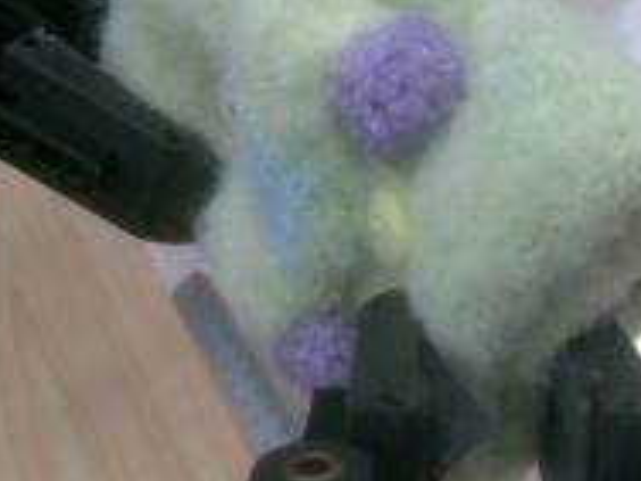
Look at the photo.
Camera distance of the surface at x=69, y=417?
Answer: ~298mm
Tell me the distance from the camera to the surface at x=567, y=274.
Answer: ~78mm
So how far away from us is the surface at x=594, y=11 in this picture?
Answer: ~295mm
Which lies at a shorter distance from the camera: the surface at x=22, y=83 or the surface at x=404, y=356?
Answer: the surface at x=404, y=356
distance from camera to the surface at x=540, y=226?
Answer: ~76mm
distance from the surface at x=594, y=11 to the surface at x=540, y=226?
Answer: ~253mm
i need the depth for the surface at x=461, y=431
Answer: ~85mm
